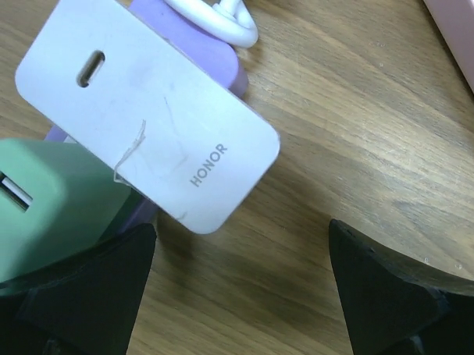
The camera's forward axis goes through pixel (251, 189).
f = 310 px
Prompt: Determine the vector, in mm, from the camera's origin to the purple power strip, with components along x right, y forward, z up.
Response: (-15, 112, 49)

Prompt: What move, in mm along the camera axes (x right, y forward, z up), would bring the gripper's fingertips exactly to the green charger plug?
Response: (-43, -72, 17)

Prompt: What move, in mm along the camera axes (x right, y forward, z up), would bring the gripper's fingertips exactly to the white charger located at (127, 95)?
Response: (-22, -83, 40)

